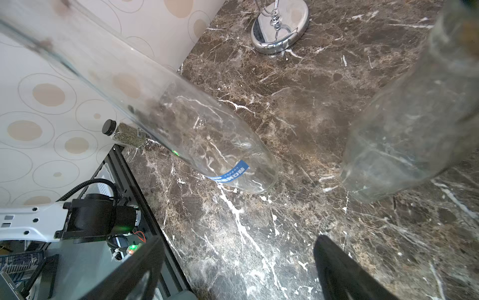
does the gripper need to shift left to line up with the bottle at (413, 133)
No.

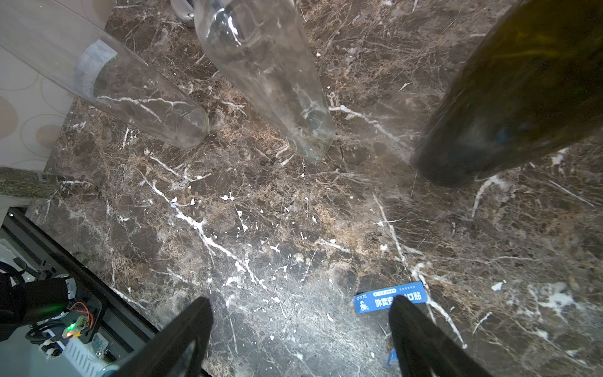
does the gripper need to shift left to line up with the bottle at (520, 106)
No.

